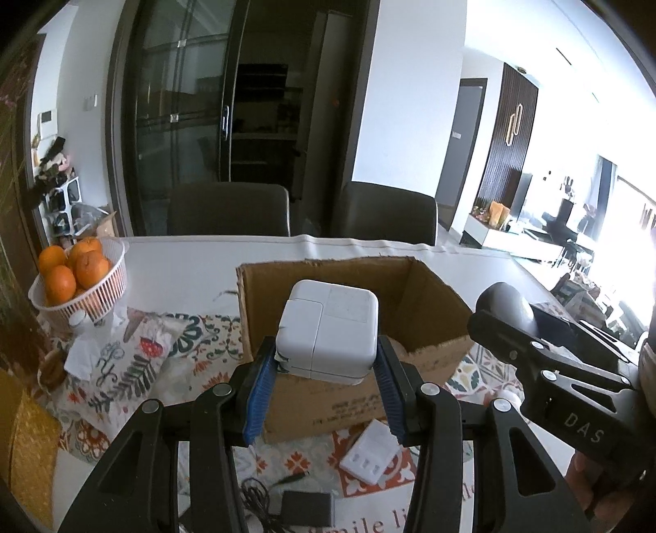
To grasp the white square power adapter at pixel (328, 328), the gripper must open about 0.042m.
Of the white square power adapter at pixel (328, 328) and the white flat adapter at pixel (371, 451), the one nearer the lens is the white square power adapter.
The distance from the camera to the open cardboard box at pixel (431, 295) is 0.304m.
